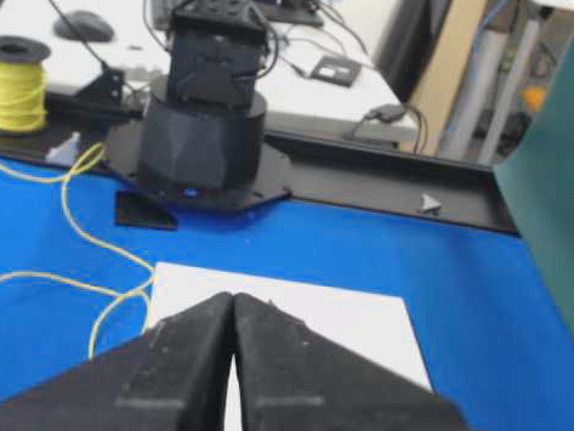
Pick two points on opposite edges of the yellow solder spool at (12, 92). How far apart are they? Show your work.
True span ≈ 9.8 cm
Opposite edges: (10, 132), (15, 36)
Span in pixels = √((15 - 10)² + (132 - 36)²) = 96 px
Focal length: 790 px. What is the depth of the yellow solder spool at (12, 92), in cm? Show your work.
Depth = focal length · true span / span in pixels = 790 · 9.8 / 96 = 80.6 cm
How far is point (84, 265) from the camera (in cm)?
65.0
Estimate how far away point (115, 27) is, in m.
1.257
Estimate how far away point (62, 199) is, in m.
0.735
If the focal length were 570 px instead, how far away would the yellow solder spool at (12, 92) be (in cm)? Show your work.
Depth = focal length · true span / span in pixels = 570 · 9.8 / 96 = 58.2 cm
